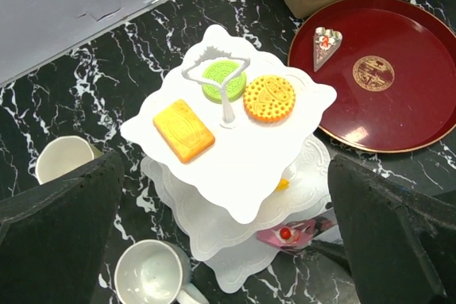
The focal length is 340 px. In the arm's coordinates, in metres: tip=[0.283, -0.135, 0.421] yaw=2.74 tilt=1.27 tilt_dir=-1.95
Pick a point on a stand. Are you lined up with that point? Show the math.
Stand: at (225, 165)
Spot straight below the gripper: (237, 205)
Offset right in the picture ≈ -0.011 m
Offset up in the picture ≈ 0.036 m
Picture right, in the arm's axes = (cos(yaw), sin(yaw)) = (cos(2.74), sin(2.74)) = (-0.920, 0.391)
Picture up, in the arm's axes = (-sin(yaw), cos(yaw)) = (-0.391, -0.920)
Move = offset right × picture right + offset up × picture up = -0.011 × (-0.920, 0.391) + 0.036 × (-0.391, -0.920) = (-0.004, -0.037) m
New position = tip + move = (0.283, -0.135) + (-0.004, -0.037) = (0.279, -0.172) m
Length of the move = √((-0.004)² + (-0.037)²) = 0.037 m
Lined up (within 0.02 m)? 0.037 ≥ 0.02, so no
